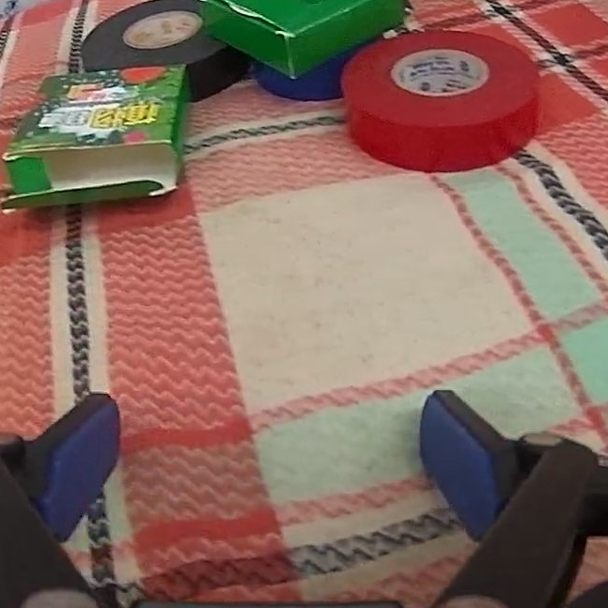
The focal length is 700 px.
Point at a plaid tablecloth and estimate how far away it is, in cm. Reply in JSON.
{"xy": [332, 241], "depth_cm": 20.1}
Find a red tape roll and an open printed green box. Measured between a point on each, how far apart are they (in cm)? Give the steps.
Red tape roll: at (442, 101), depth ≈ 22.0 cm
Open printed green box: at (99, 134), depth ≈ 22.6 cm
Difference across the image ≈ 11.3 cm
Depth difference = 22.6 - 22.0 = 0.6 cm
Straight-line distance = √(difference across the image² + depth difference²) = √(11.3² + 0.6²) = 11.3 cm
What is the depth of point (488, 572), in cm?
6.6
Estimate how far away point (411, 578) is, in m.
0.123
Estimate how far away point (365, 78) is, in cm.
23.9
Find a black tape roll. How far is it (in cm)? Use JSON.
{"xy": [160, 43], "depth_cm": 28.2}
